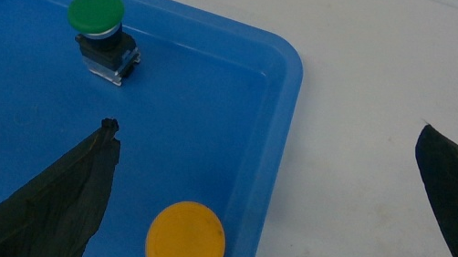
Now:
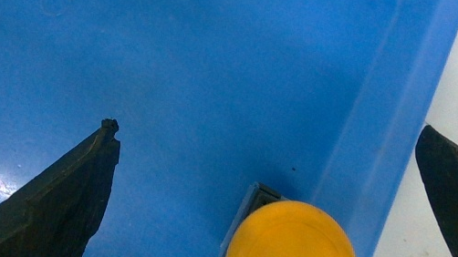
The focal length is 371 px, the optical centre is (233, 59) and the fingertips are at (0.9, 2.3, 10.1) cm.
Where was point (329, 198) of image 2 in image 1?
[230, 219]
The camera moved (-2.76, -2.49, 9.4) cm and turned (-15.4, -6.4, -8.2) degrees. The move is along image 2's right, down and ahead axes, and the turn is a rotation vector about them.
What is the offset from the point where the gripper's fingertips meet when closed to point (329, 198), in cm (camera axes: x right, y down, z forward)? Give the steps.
In image 1: (230, 219)
Lens distortion: small
Without the rotation = (230, 219) rotated by (15.4, 6.4, 8.2) degrees = (256, 112)
Shift in y = 112 − 198 = -86 px
Pixels from centre = 112 − 59 = 53 px
Depth = (focal length × move down − pixels from centre × move ahead) ÷ shift = (371 × (-2.49) − 53 × 9.4) ÷ (-86) = (-923.79 − 498.2) ÷ (-86) = -1421.99 ÷ (-86) = 16.5 cm
Right of the camera = (x − centre x) × depth ÷ focal length = (329 − 233) × 16.5 ÷ 371 = 4.3 cm
Down from the camera = (y − centre y) × depth ÷ focal length = (198 − 59) × 16.5 ÷ 371 = 6.2 cm
From the fingertips = (right, down, depth) − fingertips = (4.3, 6.2, 16.5) − (0.9, 2.3, 10.1) = (3.4, 3.9, 6.4) cm
Would the fingertips close on that exact spot? no
